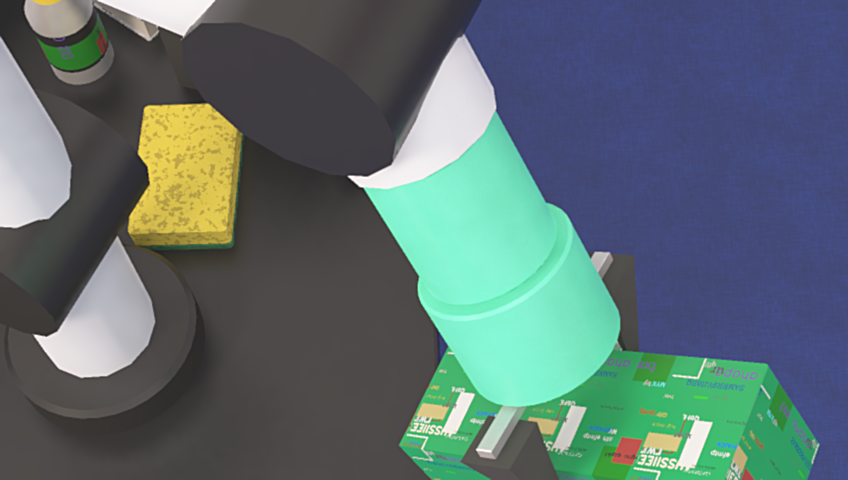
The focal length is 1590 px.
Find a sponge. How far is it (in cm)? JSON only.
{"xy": [188, 179], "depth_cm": 110.2}
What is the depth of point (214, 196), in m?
1.093
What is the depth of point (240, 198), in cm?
112.2
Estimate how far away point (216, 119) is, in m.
1.125
